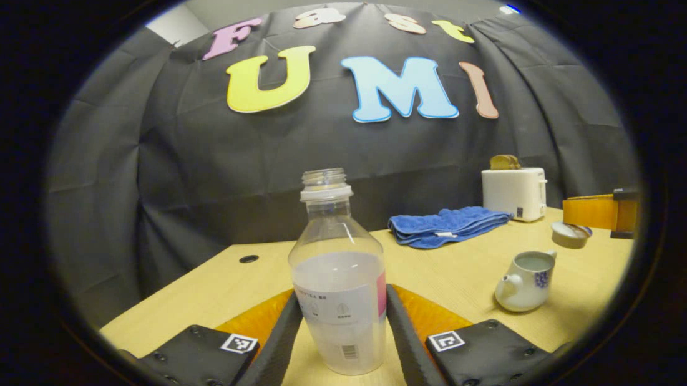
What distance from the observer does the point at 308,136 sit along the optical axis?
572 millimetres

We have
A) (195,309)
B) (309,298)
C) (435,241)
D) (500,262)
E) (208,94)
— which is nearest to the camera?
(309,298)

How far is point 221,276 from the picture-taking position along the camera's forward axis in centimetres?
37.5

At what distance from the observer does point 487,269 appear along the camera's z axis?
10.63 inches

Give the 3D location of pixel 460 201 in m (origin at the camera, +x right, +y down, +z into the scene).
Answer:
(0.417, 0.027, 0.621)

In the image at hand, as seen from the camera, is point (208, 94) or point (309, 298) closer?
point (309, 298)

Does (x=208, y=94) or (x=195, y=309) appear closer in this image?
(x=195, y=309)

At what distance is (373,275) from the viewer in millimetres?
101

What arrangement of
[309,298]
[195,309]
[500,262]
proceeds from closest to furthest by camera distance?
1. [309,298]
2. [195,309]
3. [500,262]

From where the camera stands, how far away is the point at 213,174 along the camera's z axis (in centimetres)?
55.4

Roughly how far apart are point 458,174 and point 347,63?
0.590m

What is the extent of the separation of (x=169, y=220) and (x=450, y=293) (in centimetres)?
88.9

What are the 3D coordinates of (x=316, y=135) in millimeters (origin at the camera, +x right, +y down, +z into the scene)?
(-81, -197, 574)

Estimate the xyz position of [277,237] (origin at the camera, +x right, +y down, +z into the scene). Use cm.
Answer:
(-21.2, 16.0, 59.8)

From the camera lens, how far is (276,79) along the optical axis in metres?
0.550

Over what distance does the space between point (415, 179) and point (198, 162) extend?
0.731 meters

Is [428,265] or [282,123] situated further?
[282,123]

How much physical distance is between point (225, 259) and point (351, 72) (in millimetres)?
797

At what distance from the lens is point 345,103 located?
1.880 feet

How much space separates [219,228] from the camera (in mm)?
574

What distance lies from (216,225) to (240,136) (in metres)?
0.347

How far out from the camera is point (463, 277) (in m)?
0.271

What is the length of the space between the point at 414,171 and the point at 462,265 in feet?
1.225
